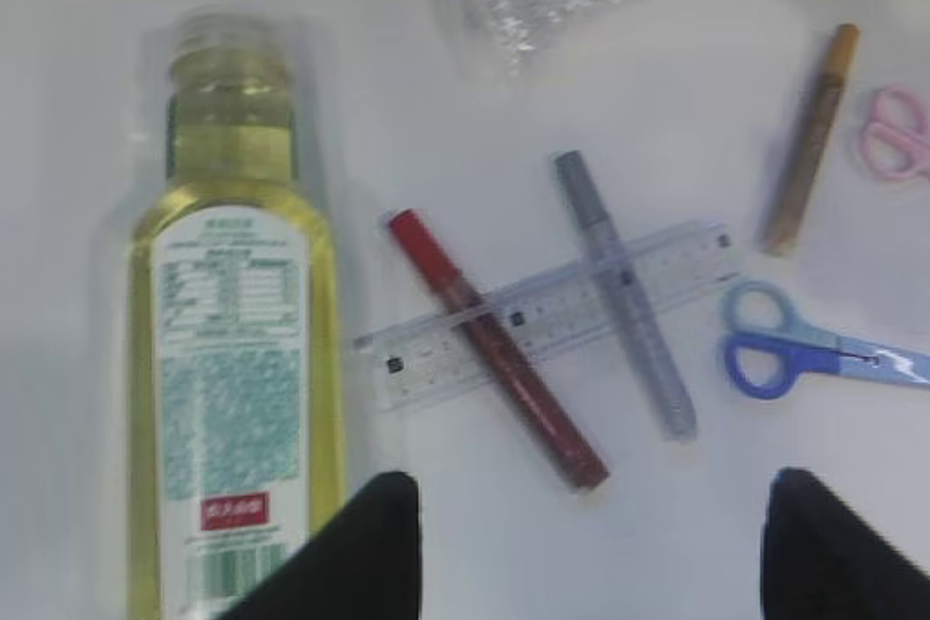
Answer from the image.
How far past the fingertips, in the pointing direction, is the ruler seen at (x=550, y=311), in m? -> Close to 0.229 meters.
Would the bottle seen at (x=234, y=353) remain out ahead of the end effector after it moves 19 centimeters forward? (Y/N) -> N.
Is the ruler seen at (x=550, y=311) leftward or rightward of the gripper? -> left
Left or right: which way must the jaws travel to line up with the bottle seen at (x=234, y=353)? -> That's left.
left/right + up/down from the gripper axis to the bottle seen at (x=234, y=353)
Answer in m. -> Go 0.104 meters to the left and 0.038 meters down.
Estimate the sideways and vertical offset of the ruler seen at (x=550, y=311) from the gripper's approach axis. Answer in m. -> Aligning the claw with the ruler seen at (x=550, y=311) in the gripper's frame takes 0.015 meters to the left and 0.061 meters down.
